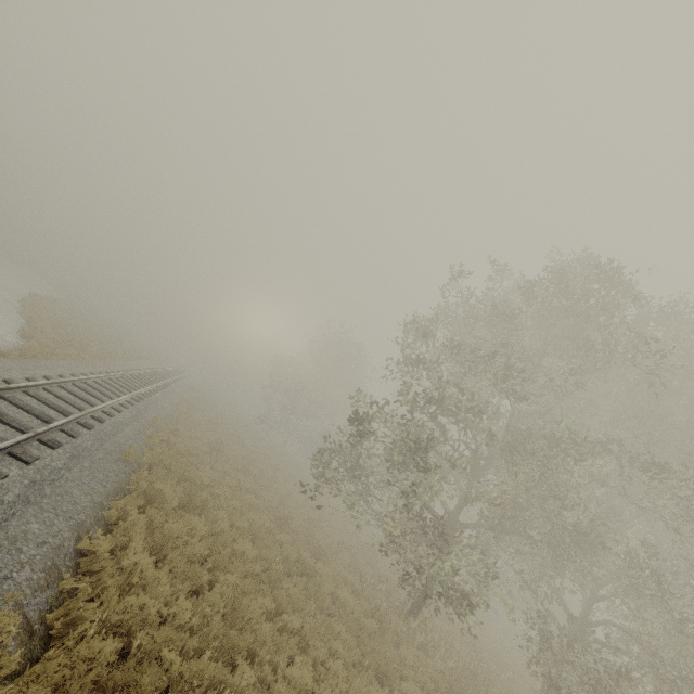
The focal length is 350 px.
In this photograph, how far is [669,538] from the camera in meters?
15.7

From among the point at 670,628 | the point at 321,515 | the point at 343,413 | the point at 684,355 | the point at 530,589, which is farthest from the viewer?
the point at 343,413

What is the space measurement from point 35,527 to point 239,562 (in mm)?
5097

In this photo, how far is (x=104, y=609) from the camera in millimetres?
5043

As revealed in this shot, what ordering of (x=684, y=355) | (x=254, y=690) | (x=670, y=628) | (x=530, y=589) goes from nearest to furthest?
(x=254, y=690) → (x=670, y=628) → (x=684, y=355) → (x=530, y=589)

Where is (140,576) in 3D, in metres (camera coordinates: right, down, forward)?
(-3.80, 4.22, 6.39)

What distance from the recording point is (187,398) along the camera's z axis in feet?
96.4

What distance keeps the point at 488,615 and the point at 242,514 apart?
23.7m

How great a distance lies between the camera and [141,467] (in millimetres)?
11047

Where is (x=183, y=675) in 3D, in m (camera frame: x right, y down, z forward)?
(-2.61, 5.24, 5.54)

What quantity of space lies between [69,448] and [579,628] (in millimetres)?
18921

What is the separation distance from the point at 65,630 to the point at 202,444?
15.4 metres

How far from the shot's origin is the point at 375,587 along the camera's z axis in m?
14.7

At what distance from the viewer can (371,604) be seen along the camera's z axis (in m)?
12.8

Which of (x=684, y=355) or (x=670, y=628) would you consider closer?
(x=670, y=628)

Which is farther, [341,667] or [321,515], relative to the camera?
[321,515]

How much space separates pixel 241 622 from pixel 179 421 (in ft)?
51.2

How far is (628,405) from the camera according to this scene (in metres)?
14.7

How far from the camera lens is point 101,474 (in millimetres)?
8539

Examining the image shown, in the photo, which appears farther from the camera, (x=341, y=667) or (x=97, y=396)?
(x=97, y=396)

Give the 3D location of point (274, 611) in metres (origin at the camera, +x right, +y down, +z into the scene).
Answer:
(-1.77, 6.47, 8.51)

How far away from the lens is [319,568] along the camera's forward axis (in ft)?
43.6
